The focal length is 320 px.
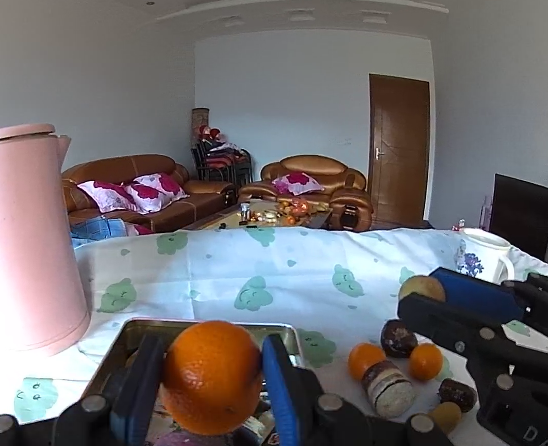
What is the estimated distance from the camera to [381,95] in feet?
13.070

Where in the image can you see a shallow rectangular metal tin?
(276, 330)

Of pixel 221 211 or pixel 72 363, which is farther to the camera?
pixel 221 211

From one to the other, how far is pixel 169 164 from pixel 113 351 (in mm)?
3645

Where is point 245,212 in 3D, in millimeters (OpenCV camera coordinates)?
(-187, -67, 2089)

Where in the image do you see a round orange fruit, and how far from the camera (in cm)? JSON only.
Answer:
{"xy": [212, 378], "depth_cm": 9.7}

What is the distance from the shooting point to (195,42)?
4357 mm

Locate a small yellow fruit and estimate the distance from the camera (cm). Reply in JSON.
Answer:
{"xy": [446, 416], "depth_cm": 18.4}

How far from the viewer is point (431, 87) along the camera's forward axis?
12.402 ft

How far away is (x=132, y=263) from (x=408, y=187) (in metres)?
4.346

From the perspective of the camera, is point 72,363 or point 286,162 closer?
point 72,363

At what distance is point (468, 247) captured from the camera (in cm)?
43.3

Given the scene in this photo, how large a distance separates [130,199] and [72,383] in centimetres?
243.5

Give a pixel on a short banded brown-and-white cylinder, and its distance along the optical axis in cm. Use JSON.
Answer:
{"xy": [386, 388], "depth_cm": 20.6}

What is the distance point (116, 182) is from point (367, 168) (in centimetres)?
319.8

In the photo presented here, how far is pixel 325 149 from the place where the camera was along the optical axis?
14.118 feet

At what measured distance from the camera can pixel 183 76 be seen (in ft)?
13.759

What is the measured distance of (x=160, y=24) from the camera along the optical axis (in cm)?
350.0

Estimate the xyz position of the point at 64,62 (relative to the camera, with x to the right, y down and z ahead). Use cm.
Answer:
(-183.7, -160.2, 219.8)

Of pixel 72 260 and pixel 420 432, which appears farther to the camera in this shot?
pixel 72 260

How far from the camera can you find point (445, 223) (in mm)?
3520

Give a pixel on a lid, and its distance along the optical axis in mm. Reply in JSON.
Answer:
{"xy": [3, 136], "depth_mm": 187}
